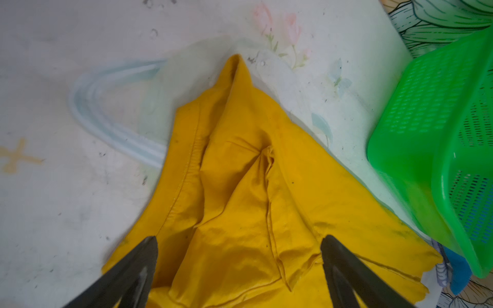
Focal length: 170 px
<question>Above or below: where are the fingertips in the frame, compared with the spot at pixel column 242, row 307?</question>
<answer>above</answer>
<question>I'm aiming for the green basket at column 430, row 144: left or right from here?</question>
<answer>right</answer>
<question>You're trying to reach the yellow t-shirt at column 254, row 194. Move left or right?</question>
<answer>right</answer>
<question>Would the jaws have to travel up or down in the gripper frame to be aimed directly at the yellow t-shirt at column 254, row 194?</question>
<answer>down</answer>
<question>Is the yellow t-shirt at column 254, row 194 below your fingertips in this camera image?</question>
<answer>no</answer>
